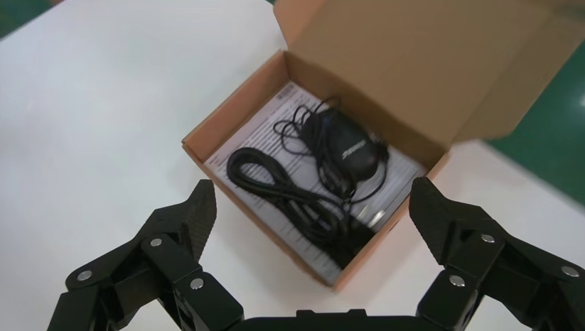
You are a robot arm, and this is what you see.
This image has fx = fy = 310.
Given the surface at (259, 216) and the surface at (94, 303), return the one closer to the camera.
surface at (94, 303)

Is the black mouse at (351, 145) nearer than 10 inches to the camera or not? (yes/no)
No.

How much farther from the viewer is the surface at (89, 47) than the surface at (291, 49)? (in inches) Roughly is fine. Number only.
6

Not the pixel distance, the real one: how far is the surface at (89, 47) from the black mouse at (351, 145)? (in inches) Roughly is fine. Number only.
20

